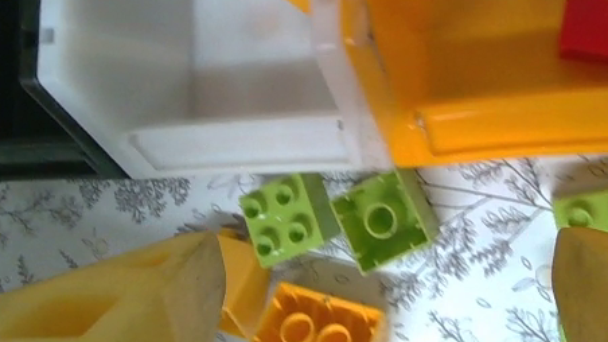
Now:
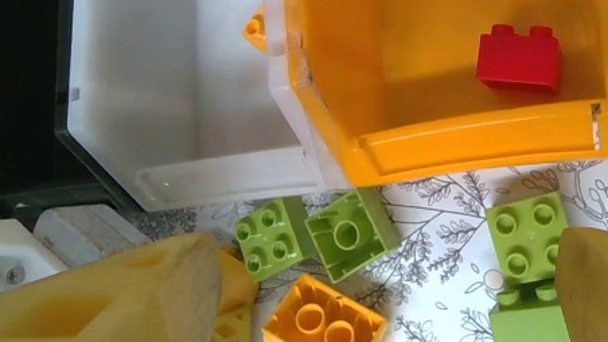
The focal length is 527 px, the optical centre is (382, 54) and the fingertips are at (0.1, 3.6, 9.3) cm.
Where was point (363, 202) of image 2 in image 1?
[403, 184]
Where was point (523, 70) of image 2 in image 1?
out of view
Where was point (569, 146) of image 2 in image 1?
out of view
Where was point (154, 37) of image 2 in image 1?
out of view
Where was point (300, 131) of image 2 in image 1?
[342, 99]
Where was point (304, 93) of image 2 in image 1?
[359, 54]
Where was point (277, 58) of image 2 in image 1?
[325, 7]
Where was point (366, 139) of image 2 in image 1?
[423, 112]
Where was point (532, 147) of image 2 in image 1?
out of view
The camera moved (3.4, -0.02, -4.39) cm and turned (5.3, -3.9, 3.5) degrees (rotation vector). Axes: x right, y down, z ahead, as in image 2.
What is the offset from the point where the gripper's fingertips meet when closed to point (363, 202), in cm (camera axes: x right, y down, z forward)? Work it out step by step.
Same point in image 1: (403, 184)
Lens distortion: small
With the camera's turn undone = (403, 184) rotated by (-5.3, 3.9, -3.5) degrees = (450, 235)
Shift in x = 450 - 363 = 87 px
Pixels from centre = 450 - 382 = 68 px
Depth = (focal length · move right - pixels from centre · move ahead) / shift = (527 · 3.4 - 68 · (-4.39)) / 87 = (1791.8 - (-298.52)) / 87 = 2090.32 / 87 = 24.0 cm
Right of the camera = (x - centre x) · depth / focal length = (363 - 382) · 24.0 / 527 = -0.9 cm
Down from the camera = (y - centre y) · depth / focal length = (202 - 54) · 24.0 / 527 = 6.7 cm
Offset = (right, down, depth) - fingertips = (-0.9, 6.7, 24.0) - (0.1, 3.6, 9.3) = (-1.0, 3.1, 14.7) cm
Between the fingers? no
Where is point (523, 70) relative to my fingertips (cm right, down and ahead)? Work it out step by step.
Same point in image 1: out of view, so can't triangulate
Depth ≈ 21.2 cm
Right of the camera = (x - centre x) · depth / focal length = (523 - 382) · 21.2 / 527 = 5.7 cm
Down from the camera = (y - centre y) · depth / focal length = (70 - 54) · 21.2 / 527 = 0.6 cm
Offset = (right, down, depth) - fingertips = (5.7, 0.6, 21.2) - (0.1, 3.6, 9.3) = (5.6, -3.0, 11.9) cm
Between the fingers? no
